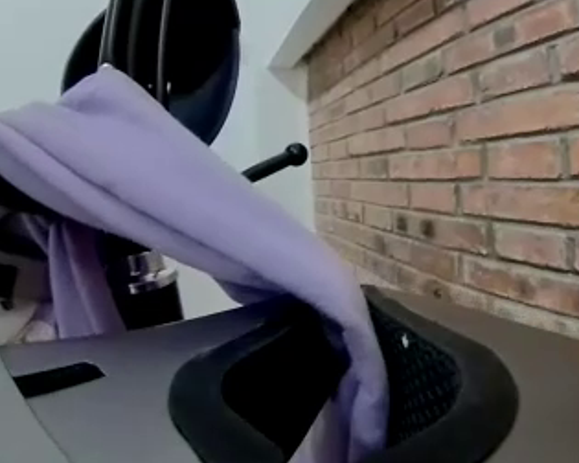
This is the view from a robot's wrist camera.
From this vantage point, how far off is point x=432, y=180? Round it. 43 centimeters.
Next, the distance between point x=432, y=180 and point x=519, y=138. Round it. 18 centimeters.
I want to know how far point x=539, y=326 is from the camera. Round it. 28 centimeters.
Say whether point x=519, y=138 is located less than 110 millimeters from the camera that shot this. No.
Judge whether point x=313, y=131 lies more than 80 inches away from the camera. No.
